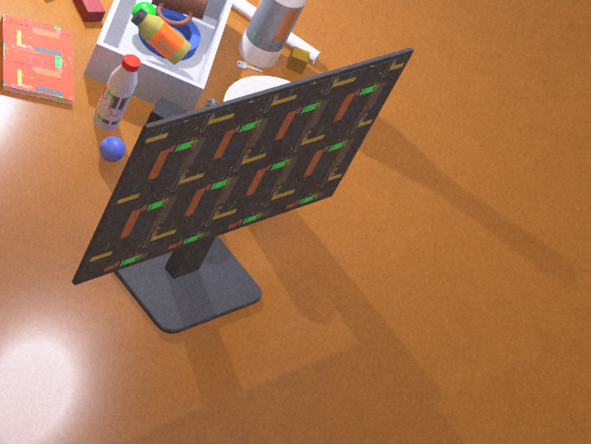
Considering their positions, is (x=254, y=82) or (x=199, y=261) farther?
(x=254, y=82)

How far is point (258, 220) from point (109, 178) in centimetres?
27.8

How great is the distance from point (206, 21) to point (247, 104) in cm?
84.2

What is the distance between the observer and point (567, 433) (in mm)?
3520

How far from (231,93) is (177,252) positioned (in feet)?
1.560

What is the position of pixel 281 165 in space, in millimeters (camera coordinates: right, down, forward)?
(-22, -89, 3315)

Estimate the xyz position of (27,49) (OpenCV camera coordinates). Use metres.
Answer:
(-0.462, -0.297, 3.645)

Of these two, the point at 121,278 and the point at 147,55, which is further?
the point at 147,55

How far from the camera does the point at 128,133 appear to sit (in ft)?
11.860

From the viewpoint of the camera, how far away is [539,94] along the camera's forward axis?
4143mm

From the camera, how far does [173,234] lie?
325.6cm

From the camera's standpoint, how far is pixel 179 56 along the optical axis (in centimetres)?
372.7

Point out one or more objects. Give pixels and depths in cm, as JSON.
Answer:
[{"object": "ball", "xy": [112, 149], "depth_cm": 351.9}, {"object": "bottle", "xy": [117, 93], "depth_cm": 354.1}]

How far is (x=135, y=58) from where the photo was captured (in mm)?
3524

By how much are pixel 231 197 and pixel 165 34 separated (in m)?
0.530

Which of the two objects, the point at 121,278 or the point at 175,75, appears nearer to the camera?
the point at 121,278

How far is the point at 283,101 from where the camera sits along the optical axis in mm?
3155

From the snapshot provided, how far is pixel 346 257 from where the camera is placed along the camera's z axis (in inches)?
142.11
